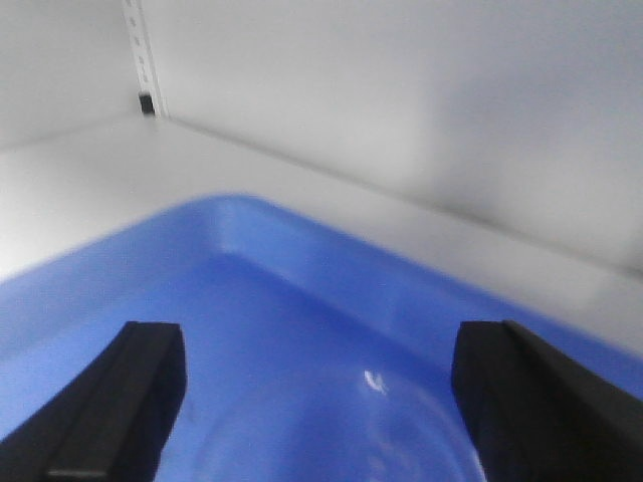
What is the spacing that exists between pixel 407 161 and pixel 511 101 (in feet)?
0.29

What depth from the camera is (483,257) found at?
33.0 cm

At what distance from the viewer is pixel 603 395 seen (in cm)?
7.6

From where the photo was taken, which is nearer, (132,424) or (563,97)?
(132,424)

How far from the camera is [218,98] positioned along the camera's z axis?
49.2 centimetres

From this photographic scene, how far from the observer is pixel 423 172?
1.161 feet

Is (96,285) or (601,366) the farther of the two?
(96,285)

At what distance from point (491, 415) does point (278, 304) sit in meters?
0.21

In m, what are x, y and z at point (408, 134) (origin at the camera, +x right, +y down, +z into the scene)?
(0.062, -0.064, 0.351)

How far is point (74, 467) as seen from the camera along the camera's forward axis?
0.06 metres

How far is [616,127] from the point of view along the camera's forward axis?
260mm

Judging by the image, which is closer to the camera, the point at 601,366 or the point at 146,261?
the point at 601,366

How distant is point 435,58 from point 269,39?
0.16 m

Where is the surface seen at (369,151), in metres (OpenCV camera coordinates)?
(0.038, -0.057, 0.381)

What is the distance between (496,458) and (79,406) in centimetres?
6.6

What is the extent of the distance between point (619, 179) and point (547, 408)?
0.766 feet

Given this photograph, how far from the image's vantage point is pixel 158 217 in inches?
11.31

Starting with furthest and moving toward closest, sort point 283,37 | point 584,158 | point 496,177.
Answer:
point 283,37 > point 496,177 > point 584,158

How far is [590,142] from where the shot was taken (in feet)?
0.89

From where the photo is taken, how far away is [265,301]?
292 millimetres

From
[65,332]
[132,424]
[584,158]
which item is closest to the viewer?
[132,424]

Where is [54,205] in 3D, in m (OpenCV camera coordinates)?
(-0.223, -0.016, 0.421)

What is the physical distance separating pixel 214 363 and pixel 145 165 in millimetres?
292
